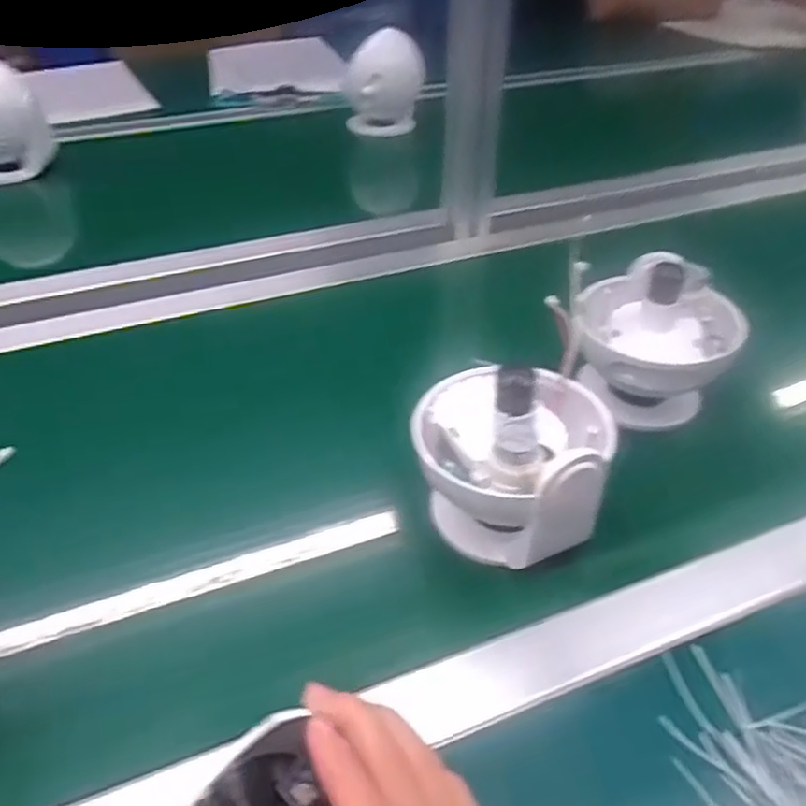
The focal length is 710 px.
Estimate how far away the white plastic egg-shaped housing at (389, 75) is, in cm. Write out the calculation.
Edge pixels: (384, 27), (384, 137)
Actual size ≈ 15.3 cm
Size in the image = 137 − 27 = 110 px
Distance = focal length × actual size ÷ size in the image = 710 × 15.3 ÷ 110 = 98.8 cm
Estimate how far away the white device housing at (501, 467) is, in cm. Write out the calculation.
Edge pixels: (411, 443), (617, 443)
Actual size ≈ 12.8 cm
Size in the image = 617 − 411 = 206 px
Distance = focal length × actual size ÷ size in the image = 710 × 12.8 ÷ 206 = 44.1 cm
